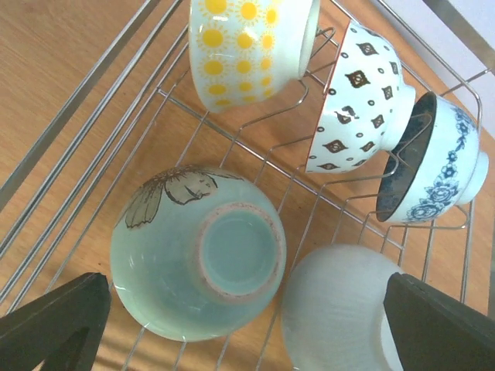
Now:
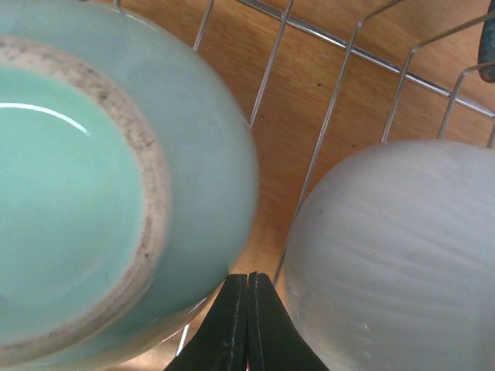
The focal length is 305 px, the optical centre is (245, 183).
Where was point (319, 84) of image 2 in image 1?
[299, 207]
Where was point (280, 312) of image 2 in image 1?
on the gripper
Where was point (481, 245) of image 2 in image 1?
[372, 288]
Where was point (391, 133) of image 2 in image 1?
[335, 239]
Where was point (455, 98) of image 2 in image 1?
[365, 225]
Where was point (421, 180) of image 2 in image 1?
[351, 261]
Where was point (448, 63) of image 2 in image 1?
[363, 206]
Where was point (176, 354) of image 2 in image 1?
on the gripper
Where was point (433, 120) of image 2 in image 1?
[356, 235]
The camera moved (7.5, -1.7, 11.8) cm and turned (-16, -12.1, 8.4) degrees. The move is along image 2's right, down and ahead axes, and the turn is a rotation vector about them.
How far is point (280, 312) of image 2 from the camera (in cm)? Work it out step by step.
Same point in image 1: it moves with the camera, so can't triangulate
Estimated depth: about 6.6 cm
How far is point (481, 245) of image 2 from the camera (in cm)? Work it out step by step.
Same point in image 1: (372, 288)
Lens distortion: small
With the camera's turn undone = (372, 288) rotated by (16, 12.1, -8.4) degrees = (457, 180)
Parallax in y = 180 - 245 = -65 px
Pixels from centre = 180 - 183 = -3 px
Depth = (focal length * move down - pixels from centre * move ahead) / parallax = (305 * (-1.7) - (-3) * 11.8) / (-65) = (-518.5 - (-35.4)) / (-65) = -483.1 / (-65) = 7.4 cm
